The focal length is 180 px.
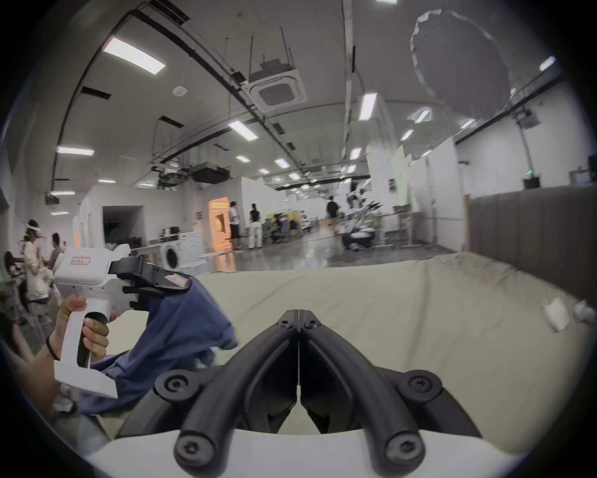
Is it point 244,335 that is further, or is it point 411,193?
point 411,193

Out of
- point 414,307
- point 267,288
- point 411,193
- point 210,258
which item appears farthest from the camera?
point 411,193

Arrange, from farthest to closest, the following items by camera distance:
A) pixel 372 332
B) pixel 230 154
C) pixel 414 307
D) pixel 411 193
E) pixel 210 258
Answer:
1. pixel 230 154
2. pixel 411 193
3. pixel 210 258
4. pixel 414 307
5. pixel 372 332

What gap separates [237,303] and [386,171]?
21.116 feet

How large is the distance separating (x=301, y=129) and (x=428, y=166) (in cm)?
615.9

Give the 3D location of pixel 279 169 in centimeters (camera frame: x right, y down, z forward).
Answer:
(-93.0, -339.8, 815.5)

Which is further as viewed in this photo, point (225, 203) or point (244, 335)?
point (225, 203)

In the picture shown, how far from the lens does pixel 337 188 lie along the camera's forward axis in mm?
7878

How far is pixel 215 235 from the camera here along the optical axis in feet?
25.11

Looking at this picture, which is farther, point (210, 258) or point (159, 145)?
point (159, 145)

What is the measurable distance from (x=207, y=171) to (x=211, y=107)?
8.349 feet

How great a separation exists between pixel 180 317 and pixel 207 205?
8693mm

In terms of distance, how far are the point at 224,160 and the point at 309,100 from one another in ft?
15.82

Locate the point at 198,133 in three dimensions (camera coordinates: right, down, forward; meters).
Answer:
(-4.177, -4.455, 5.815)

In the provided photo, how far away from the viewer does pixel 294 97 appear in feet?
9.30

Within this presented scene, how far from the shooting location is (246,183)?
290.85 inches

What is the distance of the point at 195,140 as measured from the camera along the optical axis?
245.45 inches

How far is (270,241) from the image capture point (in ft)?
23.19

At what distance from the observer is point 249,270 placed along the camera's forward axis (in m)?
3.34

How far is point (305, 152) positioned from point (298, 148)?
0.41 m

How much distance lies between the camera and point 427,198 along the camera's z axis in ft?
9.71

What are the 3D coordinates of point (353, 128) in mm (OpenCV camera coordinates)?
(2339, -4673, 6335)

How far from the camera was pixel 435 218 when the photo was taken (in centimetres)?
270.5
